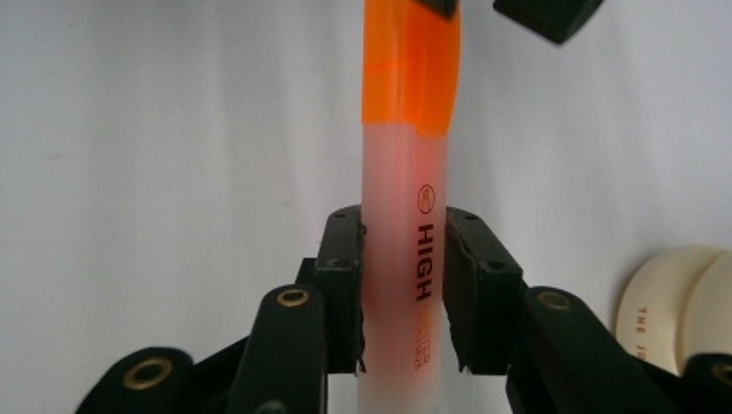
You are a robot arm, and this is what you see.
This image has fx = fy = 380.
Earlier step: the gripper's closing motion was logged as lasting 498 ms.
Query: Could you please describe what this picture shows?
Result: A black gripper holds a frosted highlighter with an orange cap above a white surface, while a cream-coloured rounded object is partly visible at the right.
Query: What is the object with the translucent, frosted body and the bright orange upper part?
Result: It is a highlighter pen.
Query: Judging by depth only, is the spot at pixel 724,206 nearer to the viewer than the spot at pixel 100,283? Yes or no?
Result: no
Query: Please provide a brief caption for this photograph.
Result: Robotic gripper holding a highlighter
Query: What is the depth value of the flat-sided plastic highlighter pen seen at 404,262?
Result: around 0.078m
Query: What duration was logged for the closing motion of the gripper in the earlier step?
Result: 498 ms
